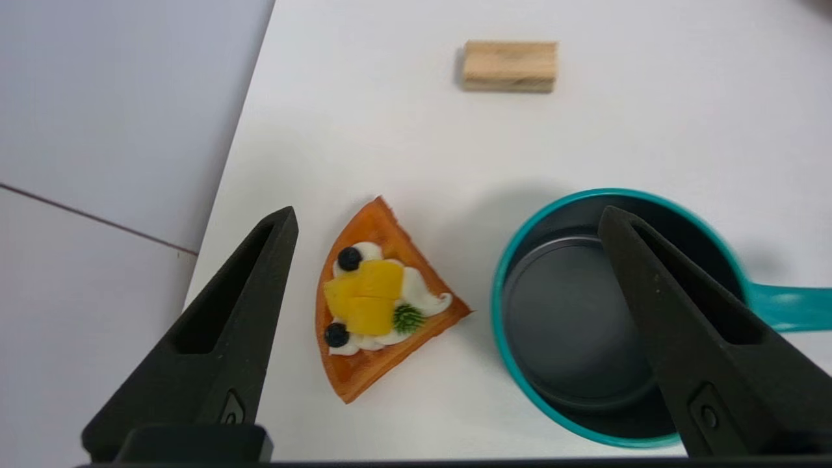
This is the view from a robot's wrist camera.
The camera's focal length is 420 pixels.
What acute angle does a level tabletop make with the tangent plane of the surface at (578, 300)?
approx. 3°
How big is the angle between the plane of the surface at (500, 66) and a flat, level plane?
approx. 4°
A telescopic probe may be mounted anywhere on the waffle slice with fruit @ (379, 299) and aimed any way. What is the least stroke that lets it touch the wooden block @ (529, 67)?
approx. 10.3 centimetres
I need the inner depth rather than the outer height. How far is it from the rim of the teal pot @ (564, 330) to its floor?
approx. 6.0 centimetres
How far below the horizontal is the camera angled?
approx. 73°
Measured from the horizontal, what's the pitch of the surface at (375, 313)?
approx. 26°
